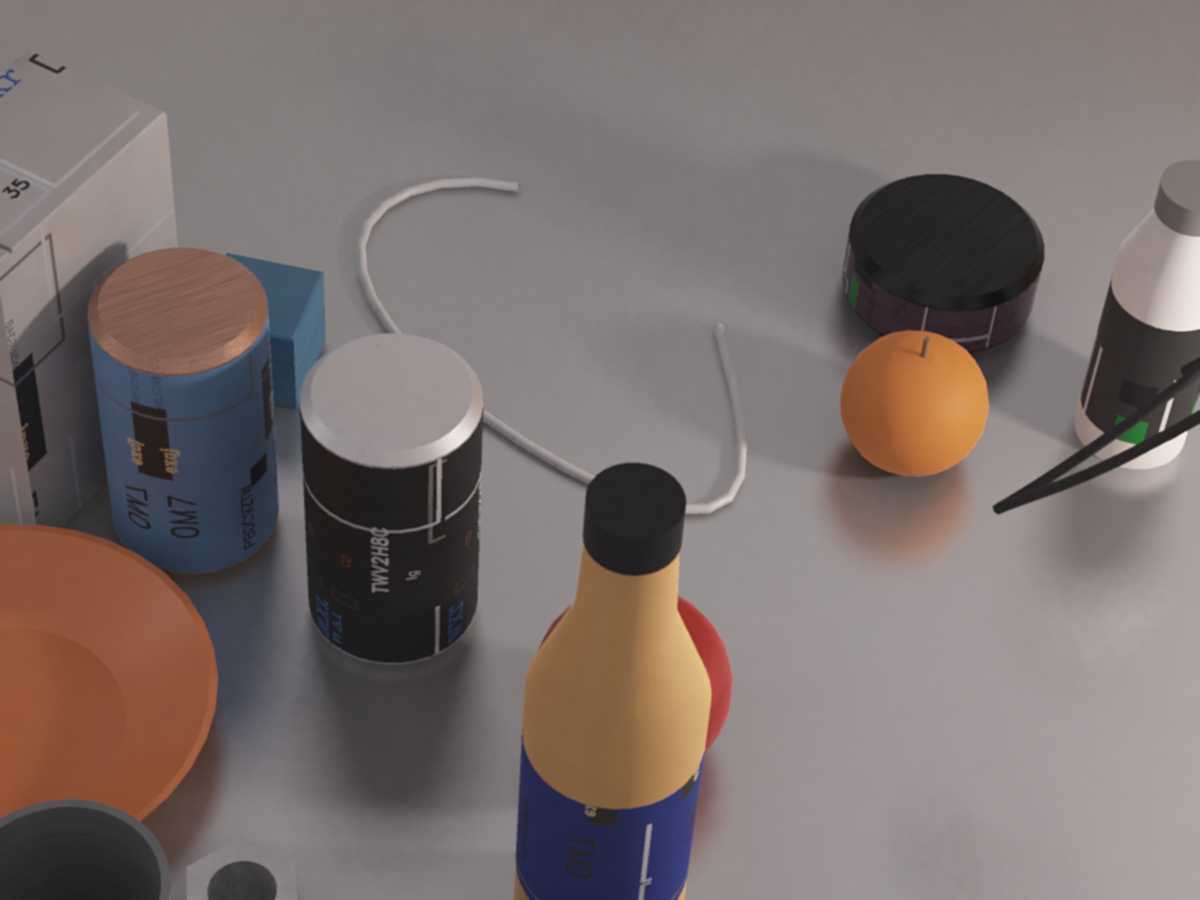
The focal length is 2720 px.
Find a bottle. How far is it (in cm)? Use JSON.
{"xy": [615, 710], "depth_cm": 84.1}
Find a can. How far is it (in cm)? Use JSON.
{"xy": [186, 408], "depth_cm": 99.5}
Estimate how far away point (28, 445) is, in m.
1.03
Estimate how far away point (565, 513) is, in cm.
110.2
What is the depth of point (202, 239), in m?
1.20
